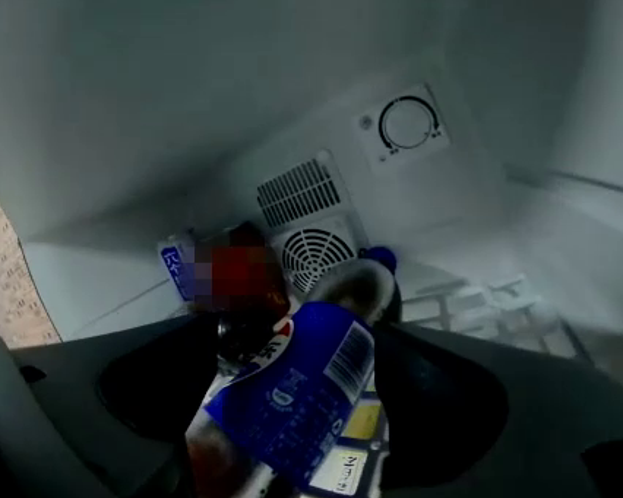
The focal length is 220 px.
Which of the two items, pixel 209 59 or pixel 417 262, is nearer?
pixel 209 59

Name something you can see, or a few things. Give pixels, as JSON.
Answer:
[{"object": "blue label", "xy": [297, 408]}]

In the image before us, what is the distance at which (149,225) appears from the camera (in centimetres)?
23.0

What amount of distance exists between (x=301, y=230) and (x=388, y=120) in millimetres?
126

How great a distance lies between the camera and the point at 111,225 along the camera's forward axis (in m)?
0.19

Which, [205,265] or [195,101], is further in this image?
[205,265]

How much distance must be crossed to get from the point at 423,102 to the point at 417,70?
2.5 centimetres

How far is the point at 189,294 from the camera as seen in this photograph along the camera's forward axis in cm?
21.7

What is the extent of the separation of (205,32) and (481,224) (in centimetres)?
21.8

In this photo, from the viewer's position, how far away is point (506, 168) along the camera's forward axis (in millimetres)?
133

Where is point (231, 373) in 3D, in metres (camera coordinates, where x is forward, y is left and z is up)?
(0.168, 0.064, -0.104)

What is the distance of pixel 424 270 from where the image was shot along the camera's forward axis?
193 millimetres

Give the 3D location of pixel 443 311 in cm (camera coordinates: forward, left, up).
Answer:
(20.4, -13.1, -6.6)

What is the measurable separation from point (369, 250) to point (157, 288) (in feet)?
0.81

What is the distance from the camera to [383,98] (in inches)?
5.62

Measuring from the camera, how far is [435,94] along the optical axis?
0.422 feet

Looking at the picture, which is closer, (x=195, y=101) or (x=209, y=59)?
(x=209, y=59)

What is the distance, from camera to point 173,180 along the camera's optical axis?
0.620 feet
